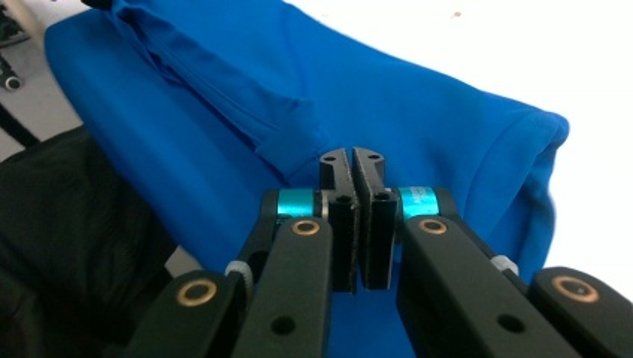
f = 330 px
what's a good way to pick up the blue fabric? pinch a fold and lift gently
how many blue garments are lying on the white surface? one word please one
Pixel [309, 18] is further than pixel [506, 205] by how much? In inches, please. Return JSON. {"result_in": 3.5}
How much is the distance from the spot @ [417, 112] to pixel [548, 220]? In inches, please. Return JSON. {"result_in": 3.1}
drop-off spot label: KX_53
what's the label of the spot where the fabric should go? KX_53
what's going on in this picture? a black gripper with its jaws closed is held over some blue fabric that's draped across a white surface.
